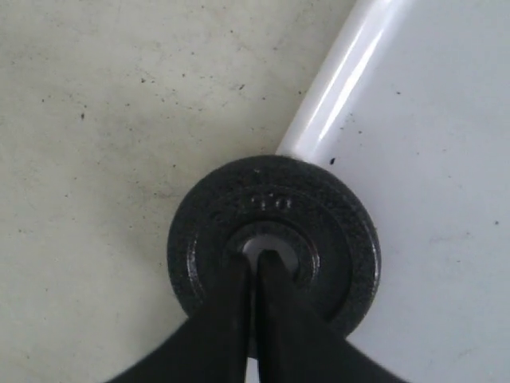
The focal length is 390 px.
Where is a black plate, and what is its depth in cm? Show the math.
Location: (319, 216)
Endpoints: (170, 226), (380, 254)
Span in the image = √((380 − 170)² + (254 − 226)²) = 212 px
Real span ≈ 9.0 cm
Depth = focal length × real span / span in the image = 390 × 9.0 / 212 = 16.6 cm
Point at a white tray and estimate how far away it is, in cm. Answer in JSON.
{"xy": [446, 144], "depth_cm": 16.2}
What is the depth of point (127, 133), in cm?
20.7
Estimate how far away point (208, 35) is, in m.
0.188
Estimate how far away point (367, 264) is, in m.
0.159
